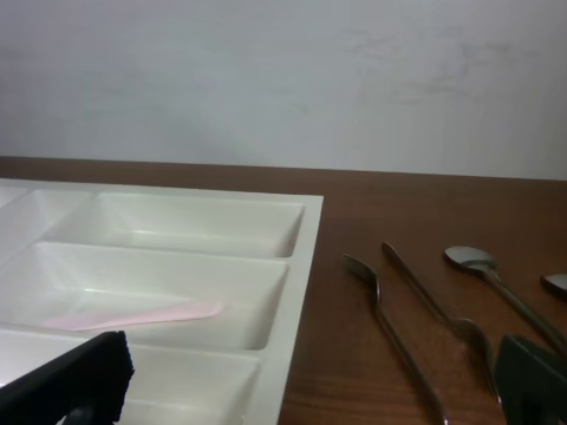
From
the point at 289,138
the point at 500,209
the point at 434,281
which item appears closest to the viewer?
the point at 434,281

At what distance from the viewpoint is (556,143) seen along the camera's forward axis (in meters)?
0.526

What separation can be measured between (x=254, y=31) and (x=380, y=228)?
0.321 metres

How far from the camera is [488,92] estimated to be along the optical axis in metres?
0.510

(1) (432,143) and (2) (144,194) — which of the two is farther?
(1) (432,143)

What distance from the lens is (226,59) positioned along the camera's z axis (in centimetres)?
55.9

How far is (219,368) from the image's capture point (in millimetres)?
248

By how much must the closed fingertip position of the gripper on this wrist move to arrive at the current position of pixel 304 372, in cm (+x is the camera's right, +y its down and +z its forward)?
(1.0, 8.6, 19.3)

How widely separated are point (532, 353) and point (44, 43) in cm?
72.3

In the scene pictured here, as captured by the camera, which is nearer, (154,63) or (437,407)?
(437,407)

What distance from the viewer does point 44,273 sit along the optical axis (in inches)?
14.84

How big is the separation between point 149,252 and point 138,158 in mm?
363

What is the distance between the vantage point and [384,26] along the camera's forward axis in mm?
495

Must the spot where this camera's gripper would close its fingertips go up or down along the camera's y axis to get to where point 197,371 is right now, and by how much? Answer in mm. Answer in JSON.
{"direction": "down", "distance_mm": 68}

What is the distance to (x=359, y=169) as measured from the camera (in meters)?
0.604

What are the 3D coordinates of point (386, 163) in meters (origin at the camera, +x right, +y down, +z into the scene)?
(0.162, -0.077, 0.590)

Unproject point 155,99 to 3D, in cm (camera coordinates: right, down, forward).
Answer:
(-19.9, -17.6, 61.0)

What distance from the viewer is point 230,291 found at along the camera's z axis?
0.350 metres

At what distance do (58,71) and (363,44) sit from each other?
18.52 inches

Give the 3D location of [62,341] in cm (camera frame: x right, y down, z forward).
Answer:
(-14.6, 8.6, 26.2)

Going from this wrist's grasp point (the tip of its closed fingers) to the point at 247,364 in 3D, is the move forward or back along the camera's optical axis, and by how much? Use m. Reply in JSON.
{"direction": "forward", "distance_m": 0.147}

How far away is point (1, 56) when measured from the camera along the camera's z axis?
2.034 feet

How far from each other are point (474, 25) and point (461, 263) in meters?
0.313

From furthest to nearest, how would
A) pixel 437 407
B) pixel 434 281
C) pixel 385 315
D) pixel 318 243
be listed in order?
pixel 318 243, pixel 434 281, pixel 385 315, pixel 437 407

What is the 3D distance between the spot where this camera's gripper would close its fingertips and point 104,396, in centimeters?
4.7

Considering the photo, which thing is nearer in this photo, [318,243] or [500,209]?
[318,243]

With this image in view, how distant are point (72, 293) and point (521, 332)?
410 mm
